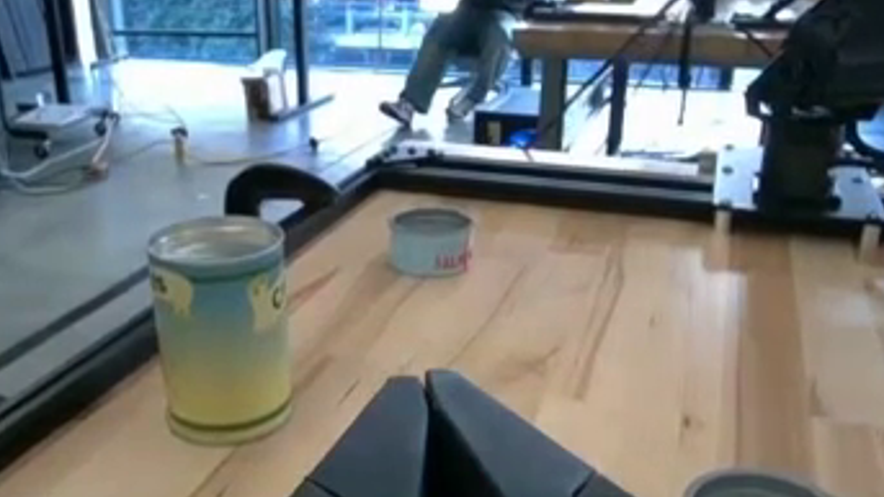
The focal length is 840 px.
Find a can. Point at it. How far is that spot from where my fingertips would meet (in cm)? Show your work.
Where the fingertips would meet: at (421, 410), depth: about 11.0 cm
Can: at (217, 253), depth: about 40.0 cm
Ahead = object depth - fingertip depth = 40.0 - 11.0 = 29.0 cm
Right of the fingertips: about -7.0 cm
Down from the fingertips: about -2.4 cm
Total distance = sqrt(ahead^2 + right^2 + down^2) = sqrt(29.0^2 + (-7.0)^2 + (-2.4)^2) = 29.9 cm
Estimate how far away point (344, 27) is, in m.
4.82
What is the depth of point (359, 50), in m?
4.85
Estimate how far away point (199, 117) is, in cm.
482.6
